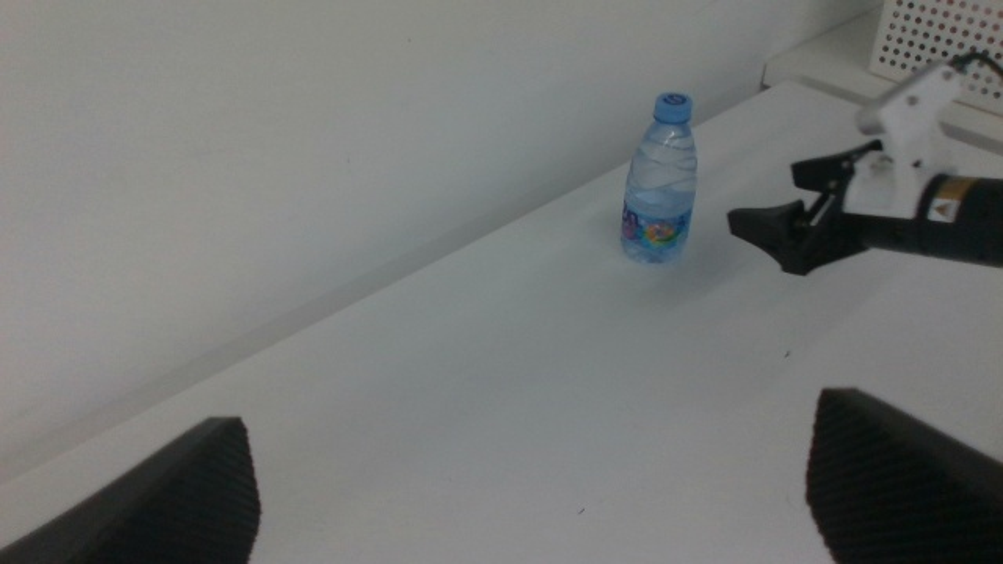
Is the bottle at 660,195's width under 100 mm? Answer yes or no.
Yes
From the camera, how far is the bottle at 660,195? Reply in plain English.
Along the camera's viewing axis, the bottle at 660,195 is 65.5 cm out.
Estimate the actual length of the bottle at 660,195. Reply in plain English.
Measured end to end, the bottle at 660,195 is approximately 16.3 cm.
